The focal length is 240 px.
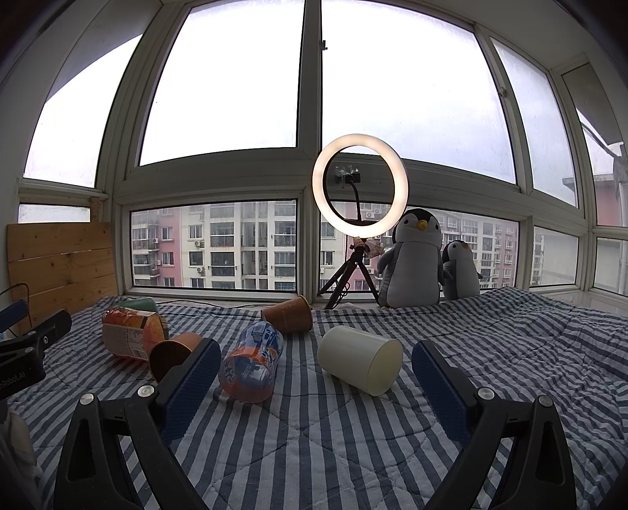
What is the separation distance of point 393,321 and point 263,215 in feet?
1.634

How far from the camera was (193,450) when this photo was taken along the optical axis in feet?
0.522

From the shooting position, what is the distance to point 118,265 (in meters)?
0.675

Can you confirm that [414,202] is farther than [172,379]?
Yes

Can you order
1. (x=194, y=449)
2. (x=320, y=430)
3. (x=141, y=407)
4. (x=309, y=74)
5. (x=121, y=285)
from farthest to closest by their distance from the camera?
(x=121, y=285)
(x=309, y=74)
(x=320, y=430)
(x=194, y=449)
(x=141, y=407)

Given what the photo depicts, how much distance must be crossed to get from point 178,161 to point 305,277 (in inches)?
22.20

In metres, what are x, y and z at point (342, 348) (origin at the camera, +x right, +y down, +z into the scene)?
(0.034, 0.097, 0.294)

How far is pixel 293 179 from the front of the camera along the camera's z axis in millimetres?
659

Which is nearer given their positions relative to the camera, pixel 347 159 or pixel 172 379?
pixel 172 379

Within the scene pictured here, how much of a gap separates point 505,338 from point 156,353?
60.0 cm

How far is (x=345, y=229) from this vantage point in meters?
0.613

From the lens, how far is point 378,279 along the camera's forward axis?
2.272 feet

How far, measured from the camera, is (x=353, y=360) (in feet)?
0.903

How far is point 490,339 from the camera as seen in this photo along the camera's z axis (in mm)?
372

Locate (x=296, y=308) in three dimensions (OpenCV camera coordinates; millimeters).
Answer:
(-36, 70, 455)

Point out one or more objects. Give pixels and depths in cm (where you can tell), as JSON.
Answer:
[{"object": "ring light", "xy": [359, 186]}, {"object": "blue soda bottle", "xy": [251, 363], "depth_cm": 24.5}, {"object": "white cup", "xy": [359, 359], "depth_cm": 26.8}]

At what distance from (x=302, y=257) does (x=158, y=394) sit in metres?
0.659

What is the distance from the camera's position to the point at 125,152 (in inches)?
23.88
